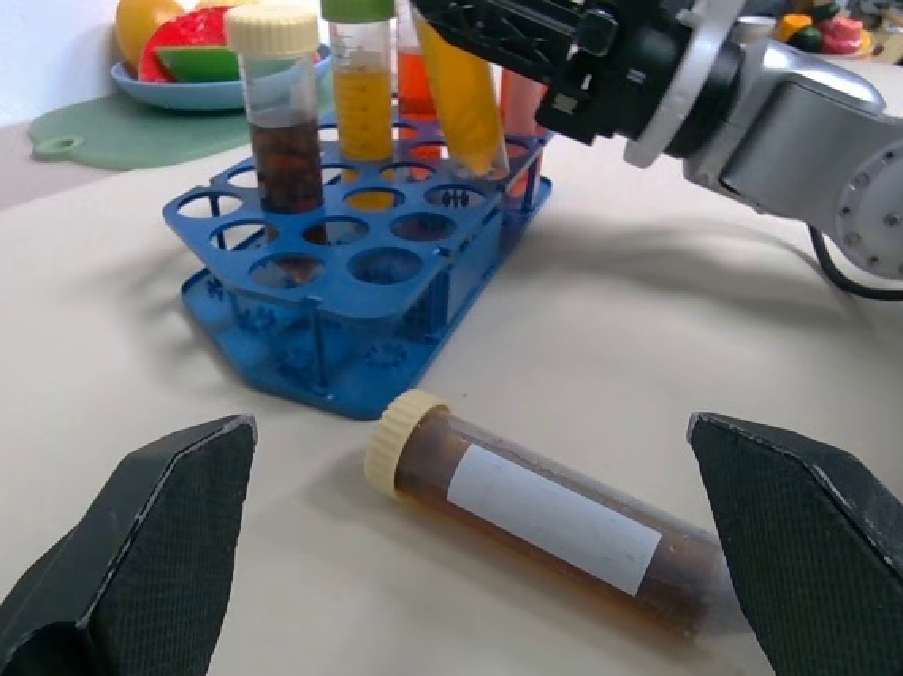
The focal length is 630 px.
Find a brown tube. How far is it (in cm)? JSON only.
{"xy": [632, 554], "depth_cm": 15.6}
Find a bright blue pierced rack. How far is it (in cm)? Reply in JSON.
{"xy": [330, 304], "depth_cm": 21.3}
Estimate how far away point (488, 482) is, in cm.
17.4
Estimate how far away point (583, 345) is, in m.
0.261
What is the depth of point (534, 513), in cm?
16.7
